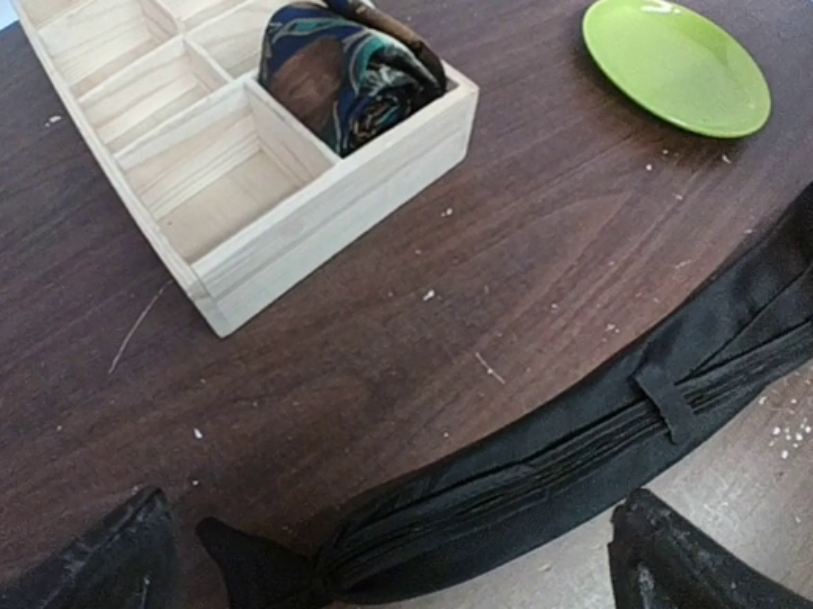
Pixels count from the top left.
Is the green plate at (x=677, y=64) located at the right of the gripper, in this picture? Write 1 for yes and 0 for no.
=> 1
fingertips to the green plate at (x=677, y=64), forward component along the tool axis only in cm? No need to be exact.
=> about 30 cm
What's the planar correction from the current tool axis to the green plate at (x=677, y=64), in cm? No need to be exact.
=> right: 21 cm / up: 8 cm
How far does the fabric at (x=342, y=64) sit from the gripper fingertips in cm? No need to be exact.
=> about 17 cm
